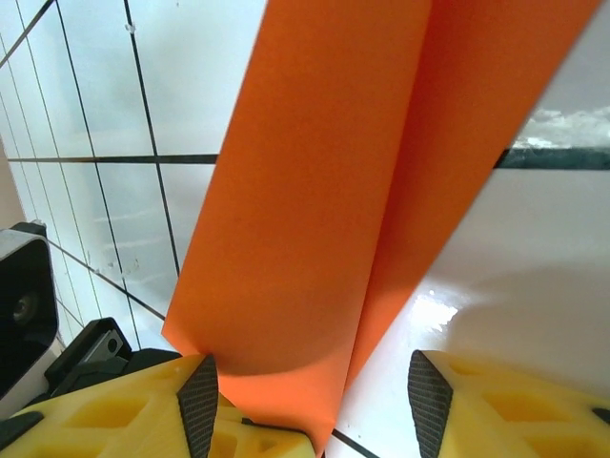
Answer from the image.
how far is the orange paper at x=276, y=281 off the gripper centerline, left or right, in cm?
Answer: 0.8 centimeters left
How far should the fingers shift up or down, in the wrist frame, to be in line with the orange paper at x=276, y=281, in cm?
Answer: 2.4 centimeters up
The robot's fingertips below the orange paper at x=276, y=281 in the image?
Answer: yes
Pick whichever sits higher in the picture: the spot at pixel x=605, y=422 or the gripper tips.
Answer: the gripper tips
